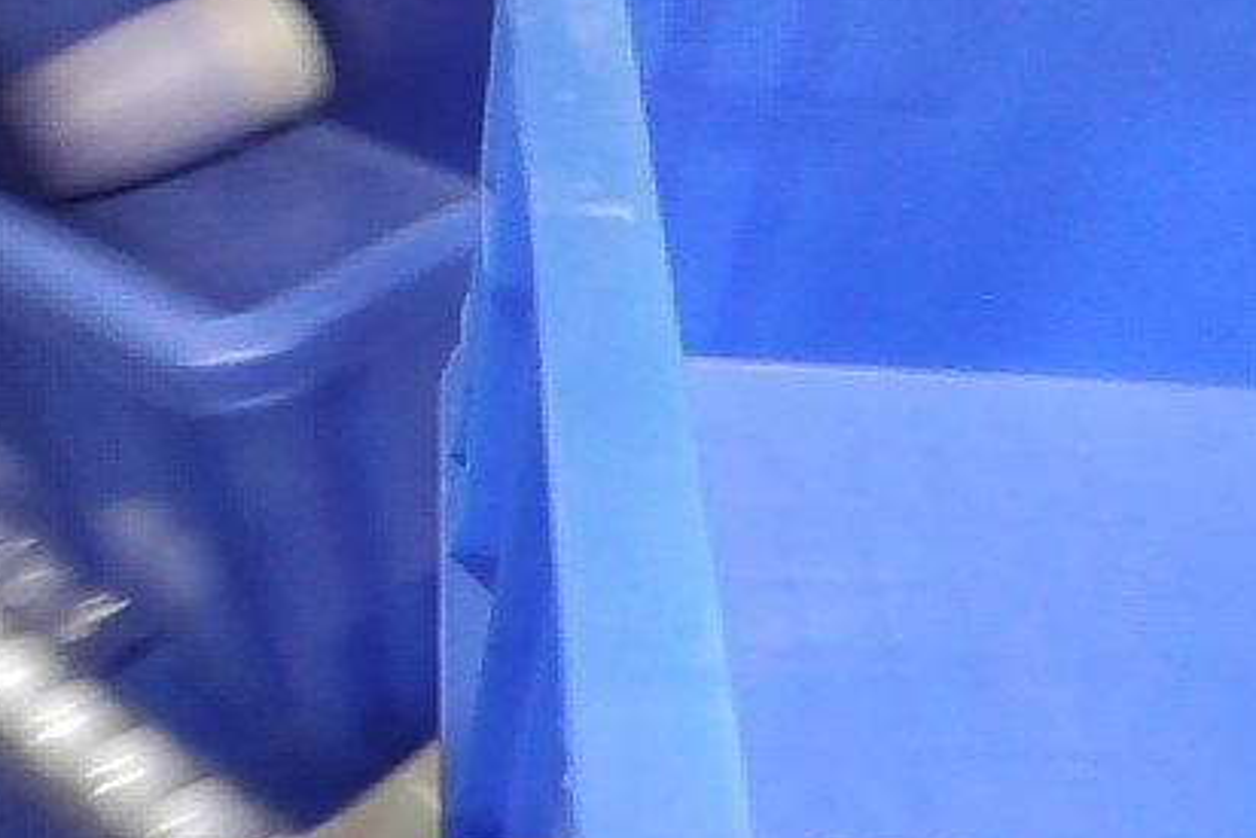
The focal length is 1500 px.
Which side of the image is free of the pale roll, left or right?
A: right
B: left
A: right
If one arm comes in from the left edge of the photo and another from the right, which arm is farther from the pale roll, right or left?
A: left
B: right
B: right
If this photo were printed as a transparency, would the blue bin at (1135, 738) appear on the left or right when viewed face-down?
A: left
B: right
A: left
